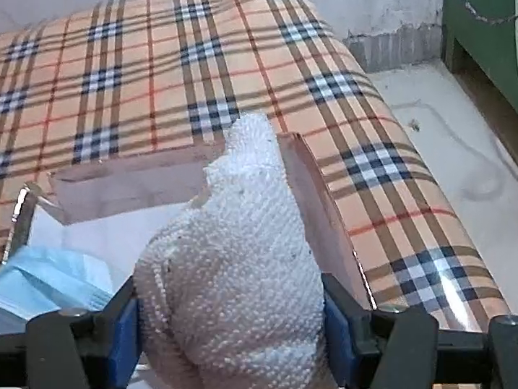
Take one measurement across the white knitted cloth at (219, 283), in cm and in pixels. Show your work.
Physical size ≈ 4.1 cm
Endpoints: (137, 297), (318, 268)
Apparent size = sqrt((318 - 137)^2 + (297 - 268)^2) = 183 px
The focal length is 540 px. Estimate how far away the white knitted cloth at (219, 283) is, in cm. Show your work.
Distance from the camera = focal length * physical size / apparent size = 540 * 4.1 / 183 = 12.1 cm
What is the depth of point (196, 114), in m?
0.43
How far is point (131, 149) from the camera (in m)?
0.41
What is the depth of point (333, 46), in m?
0.47
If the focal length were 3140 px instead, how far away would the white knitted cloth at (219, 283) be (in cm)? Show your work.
Distance from the camera = focal length * physical size / apparent size = 3140 * 4.1 / 183 = 70.3 cm
